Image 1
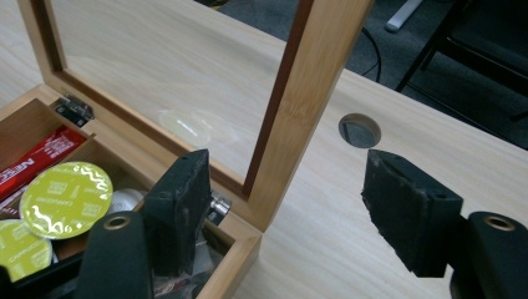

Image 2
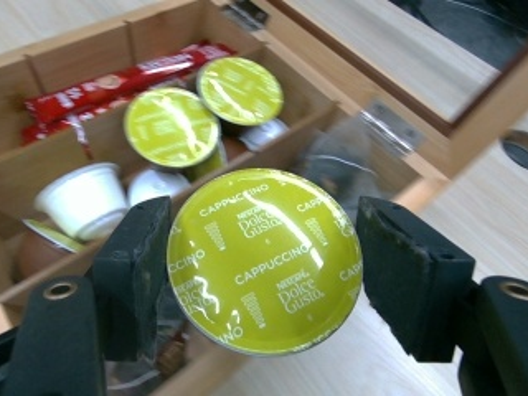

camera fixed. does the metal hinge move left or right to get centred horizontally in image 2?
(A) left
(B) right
(A)

